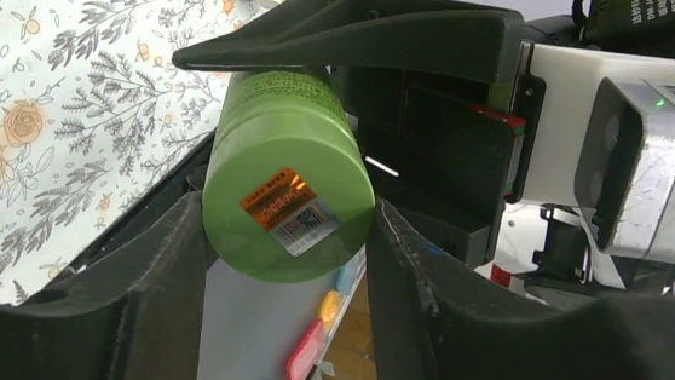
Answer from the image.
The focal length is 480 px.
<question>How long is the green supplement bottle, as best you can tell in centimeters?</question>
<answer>7.2</answer>
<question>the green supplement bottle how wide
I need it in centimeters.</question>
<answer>4.3</answer>
